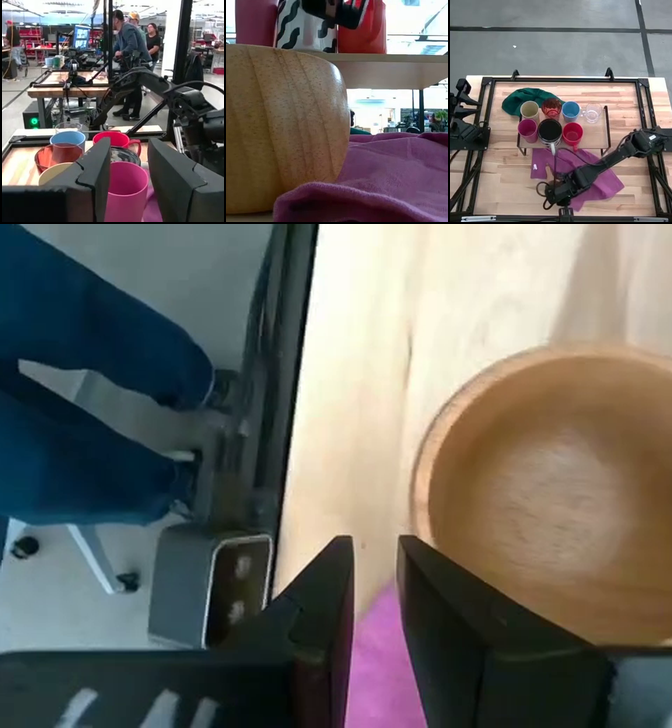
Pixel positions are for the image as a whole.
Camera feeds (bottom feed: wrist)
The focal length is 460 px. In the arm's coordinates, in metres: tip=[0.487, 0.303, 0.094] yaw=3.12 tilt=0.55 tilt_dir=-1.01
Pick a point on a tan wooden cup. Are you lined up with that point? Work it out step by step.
Tan wooden cup: at (587, 490)
Where the gripper would land: (428, 537)
Gap right in the image ≈ 0.062 m
Gap up in the image ≈ 0.019 m
Image right, in the arm's axes = (cos(yaw), sin(yaw)) = (cos(3.12), sin(3.12)) = (-1.000, 0.022)
Image up, in the arm's axes = (-sin(yaw), cos(yaw)) = (-0.022, -1.000)
Move = gap right * image right + gap up * image up = 0.062 * (-1.000, 0.022) + 0.019 * (-0.022, -1.000) = (-0.062, -0.018) m
New position = tip + move = (0.487, 0.303) + (-0.062, -0.018) = (0.425, 0.285) m
Distance to move = sqrt((-0.062)^2 + (-0.018)^2) = 0.065 m
Lined up (within 0.02 m)? 0.065 >= 0.02, so no
